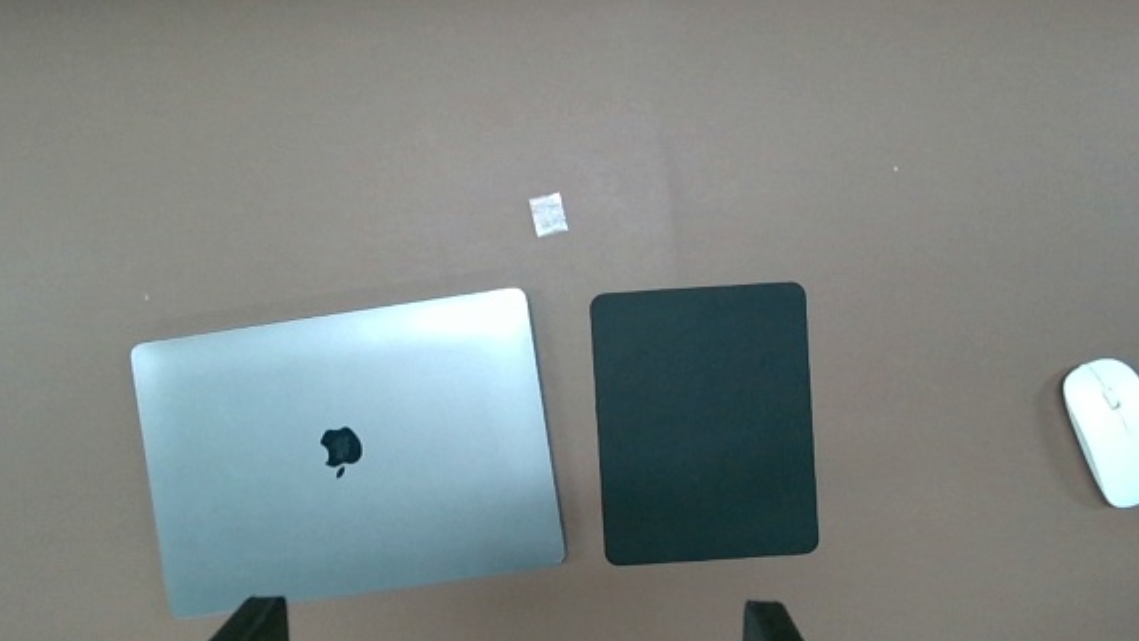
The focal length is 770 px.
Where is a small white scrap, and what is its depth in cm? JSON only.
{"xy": [548, 208], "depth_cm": 58.5}
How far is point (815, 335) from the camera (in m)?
0.58
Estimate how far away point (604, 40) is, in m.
0.58
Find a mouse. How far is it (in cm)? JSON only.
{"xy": [1120, 427], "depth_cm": 56.6}
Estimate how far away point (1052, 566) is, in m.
0.59
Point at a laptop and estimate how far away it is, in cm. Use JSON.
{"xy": [353, 452], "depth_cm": 57.6}
